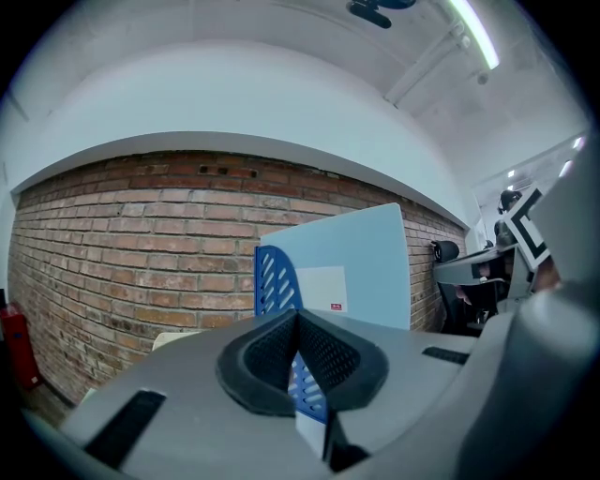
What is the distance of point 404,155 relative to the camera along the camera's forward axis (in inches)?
26.64

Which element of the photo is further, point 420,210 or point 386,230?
point 420,210

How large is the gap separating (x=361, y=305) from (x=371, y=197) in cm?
72.5

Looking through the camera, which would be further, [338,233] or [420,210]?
[420,210]

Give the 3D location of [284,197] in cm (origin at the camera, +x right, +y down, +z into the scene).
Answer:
(-5.6, -16.7, 53.1)

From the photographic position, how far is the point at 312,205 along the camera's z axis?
567 mm

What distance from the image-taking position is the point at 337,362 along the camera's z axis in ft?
0.203

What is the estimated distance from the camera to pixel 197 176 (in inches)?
16.91

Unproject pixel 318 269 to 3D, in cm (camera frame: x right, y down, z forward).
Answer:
(2.5, 3.8, 18.0)

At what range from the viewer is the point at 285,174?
55.1cm

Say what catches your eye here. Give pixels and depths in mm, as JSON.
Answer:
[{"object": "folder", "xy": [349, 267], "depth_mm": 155}]

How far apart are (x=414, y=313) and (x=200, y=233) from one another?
3.928 feet

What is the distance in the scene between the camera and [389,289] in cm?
12.8

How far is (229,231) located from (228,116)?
0.391m

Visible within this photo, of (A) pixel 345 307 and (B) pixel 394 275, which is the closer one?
(B) pixel 394 275

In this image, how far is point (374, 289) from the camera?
136 mm

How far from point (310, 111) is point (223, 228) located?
0.578 m

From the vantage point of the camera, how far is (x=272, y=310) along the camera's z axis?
0.224 meters
